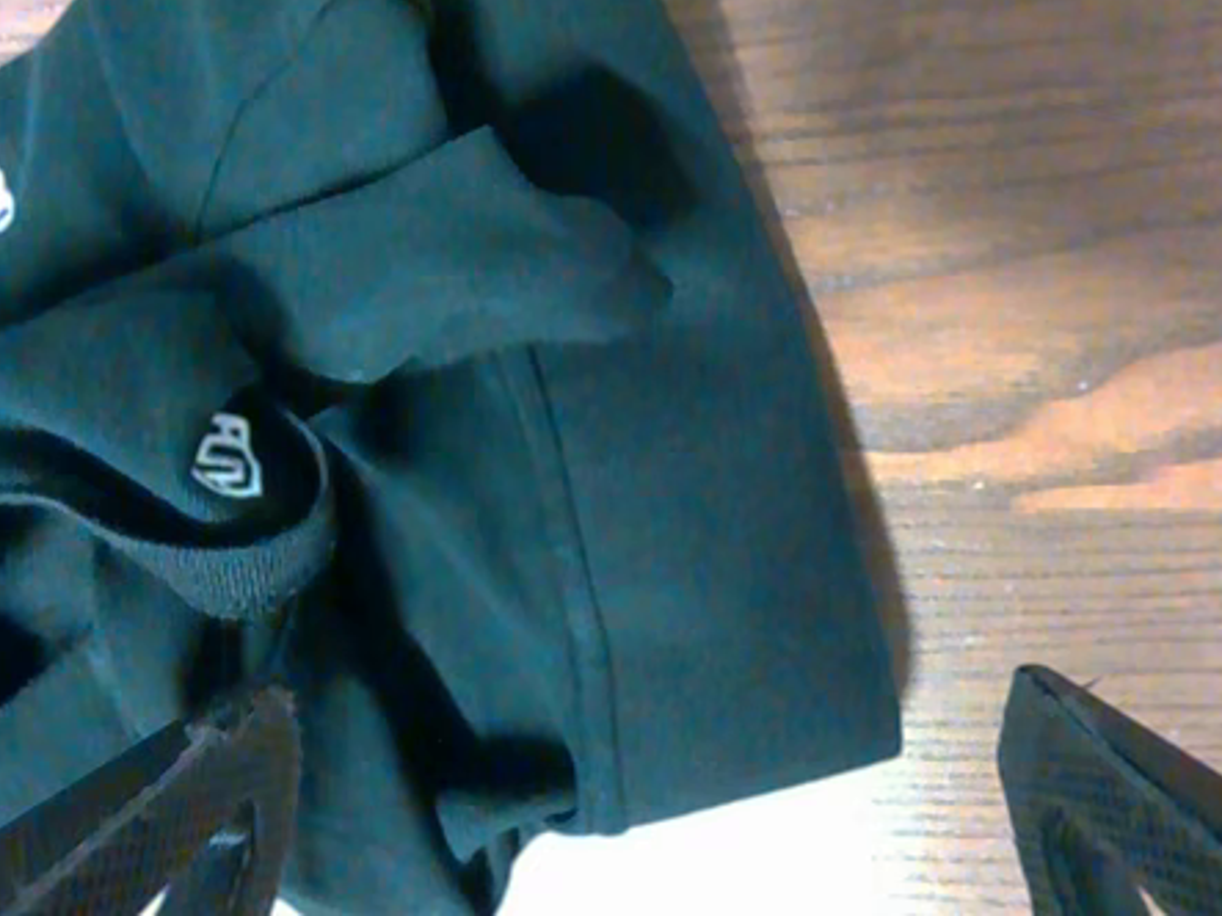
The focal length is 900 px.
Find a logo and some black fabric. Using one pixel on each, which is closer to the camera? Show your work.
Logo: pixel (224, 470), depth ≈ 16.3 cm
Black fabric: pixel (335, 415), depth ≈ 19.9 cm
Compare the depths: 16.3 < 19.9
Closer to the camera: logo
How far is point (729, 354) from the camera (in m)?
0.194
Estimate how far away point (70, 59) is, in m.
0.203
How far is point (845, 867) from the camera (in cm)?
21.0
